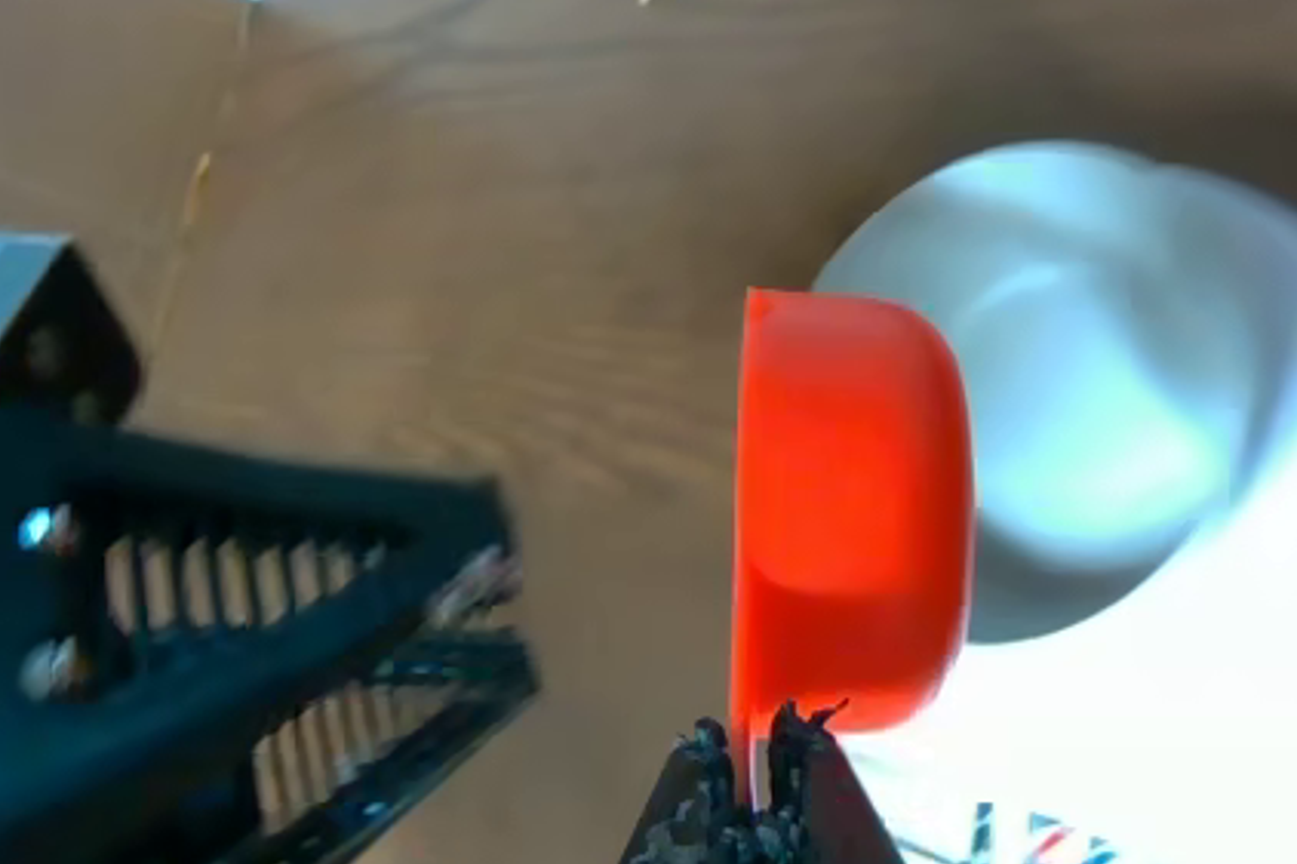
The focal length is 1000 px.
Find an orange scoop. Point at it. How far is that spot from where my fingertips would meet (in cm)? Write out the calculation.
Where the fingertips would meet: at (726, 831), depth ~ 9.5 cm
Orange scoop: at (849, 594), depth ~ 10.3 cm
Ahead = object depth - fingertip depth = 10.3 - 9.5 = 0.8 cm
Right of the fingertips ~ 1.3 cm
Down from the fingertips ~ -2.1 cm
Total distance = sqrt(ahead**2 + right**2 + down**2) = sqrt(0.8**2 + 1.3**2 + (-2.1)**2) = 2.6 cm
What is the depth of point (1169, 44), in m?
0.305
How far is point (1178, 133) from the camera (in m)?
0.298
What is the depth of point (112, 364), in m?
0.208
